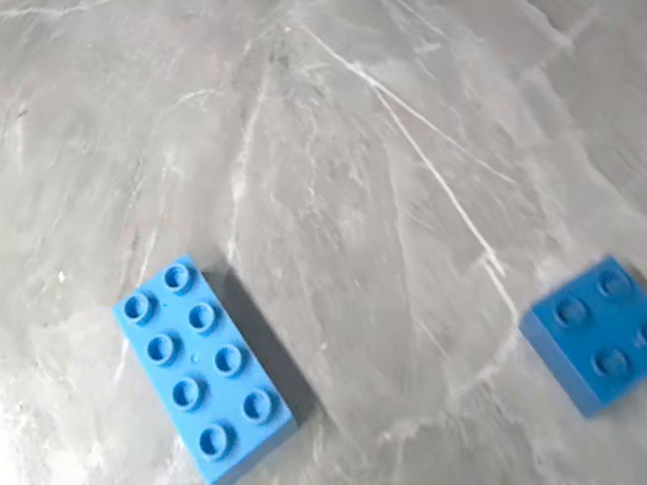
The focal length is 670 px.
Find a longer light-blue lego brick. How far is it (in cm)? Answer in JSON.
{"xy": [216, 391], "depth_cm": 21.0}
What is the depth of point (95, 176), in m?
0.281
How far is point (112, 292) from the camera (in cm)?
25.4
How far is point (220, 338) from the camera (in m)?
0.218
